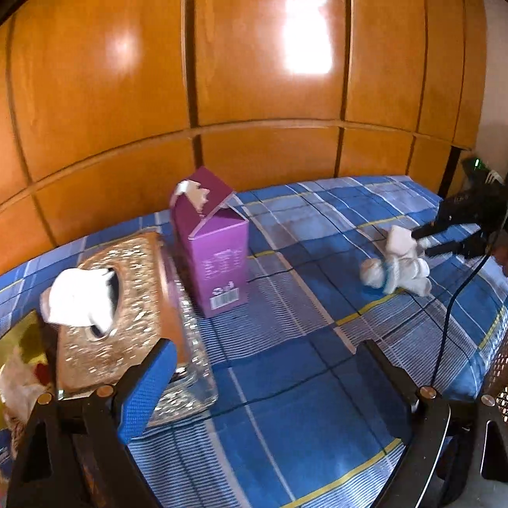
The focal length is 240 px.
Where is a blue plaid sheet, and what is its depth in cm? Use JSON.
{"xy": [294, 431], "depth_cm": 18.0}
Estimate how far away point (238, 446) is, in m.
0.17
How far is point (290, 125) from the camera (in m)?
0.48
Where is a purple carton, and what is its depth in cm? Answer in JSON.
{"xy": [212, 231], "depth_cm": 20.7}
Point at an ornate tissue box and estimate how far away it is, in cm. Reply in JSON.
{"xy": [153, 307], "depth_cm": 15.7}
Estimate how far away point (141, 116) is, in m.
0.34
